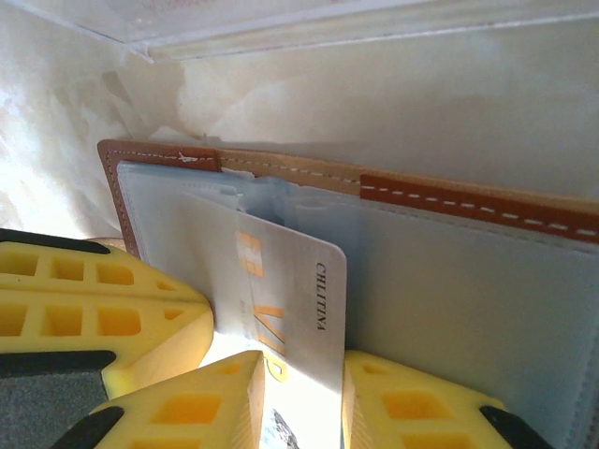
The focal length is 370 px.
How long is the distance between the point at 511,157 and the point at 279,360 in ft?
0.238

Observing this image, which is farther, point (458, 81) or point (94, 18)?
point (94, 18)

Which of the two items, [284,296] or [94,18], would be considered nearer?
[284,296]

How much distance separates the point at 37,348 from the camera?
7.3 centimetres

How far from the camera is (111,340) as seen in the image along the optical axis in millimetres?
83

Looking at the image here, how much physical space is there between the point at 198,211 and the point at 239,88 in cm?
3.3

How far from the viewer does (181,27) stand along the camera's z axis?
9.0 cm

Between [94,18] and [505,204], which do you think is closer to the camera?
[505,204]

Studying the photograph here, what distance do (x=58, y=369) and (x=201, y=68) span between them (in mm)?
74

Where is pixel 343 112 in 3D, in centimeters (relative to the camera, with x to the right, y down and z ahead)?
(0.9, -2.4, 7.5)

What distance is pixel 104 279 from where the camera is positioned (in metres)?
0.106

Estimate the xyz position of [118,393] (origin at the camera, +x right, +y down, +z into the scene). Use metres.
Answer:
(-0.039, 0.036, 0.079)

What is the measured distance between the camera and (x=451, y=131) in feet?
0.211

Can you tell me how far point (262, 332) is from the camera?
99 mm

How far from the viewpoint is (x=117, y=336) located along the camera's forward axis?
85 mm

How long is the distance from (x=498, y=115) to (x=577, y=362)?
45 millimetres

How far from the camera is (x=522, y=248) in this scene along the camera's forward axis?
0.062m
